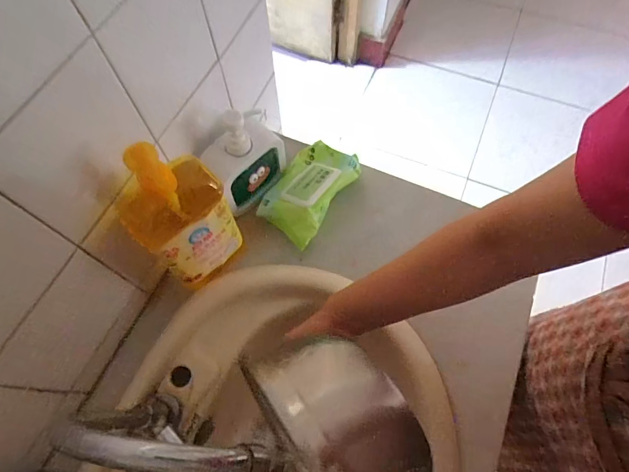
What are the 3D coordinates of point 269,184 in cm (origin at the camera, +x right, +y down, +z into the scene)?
(-7.2, -8.1, 62.1)

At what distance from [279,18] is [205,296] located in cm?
131.4

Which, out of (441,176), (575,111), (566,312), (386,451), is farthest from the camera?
(575,111)

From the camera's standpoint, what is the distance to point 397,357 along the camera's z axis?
1.747 ft

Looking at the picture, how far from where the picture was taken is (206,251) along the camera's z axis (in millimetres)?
507

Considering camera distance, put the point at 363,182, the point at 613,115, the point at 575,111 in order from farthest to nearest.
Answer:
the point at 575,111 → the point at 363,182 → the point at 613,115

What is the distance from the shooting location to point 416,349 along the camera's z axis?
21.20 inches

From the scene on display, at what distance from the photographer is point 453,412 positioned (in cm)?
51.2

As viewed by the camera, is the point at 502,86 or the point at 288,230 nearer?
the point at 288,230

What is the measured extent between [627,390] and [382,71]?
149.6 cm

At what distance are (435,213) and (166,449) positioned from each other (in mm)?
525

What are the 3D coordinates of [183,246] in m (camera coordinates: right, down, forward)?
(-0.155, 0.013, 0.465)

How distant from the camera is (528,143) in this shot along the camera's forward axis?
1.567 metres

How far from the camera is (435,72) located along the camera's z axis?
5.200ft

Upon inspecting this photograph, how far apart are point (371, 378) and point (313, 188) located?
0.995ft

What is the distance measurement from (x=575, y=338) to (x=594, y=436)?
10.8 centimetres

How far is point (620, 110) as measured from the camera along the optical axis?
25.9 centimetres

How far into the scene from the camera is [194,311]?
542 millimetres

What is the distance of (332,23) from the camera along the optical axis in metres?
1.482

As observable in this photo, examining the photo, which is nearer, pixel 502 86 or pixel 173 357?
pixel 173 357

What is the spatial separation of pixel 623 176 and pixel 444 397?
367mm

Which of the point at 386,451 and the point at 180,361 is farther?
the point at 180,361

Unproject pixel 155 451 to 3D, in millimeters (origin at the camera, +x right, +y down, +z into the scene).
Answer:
(-94, 127, 232)
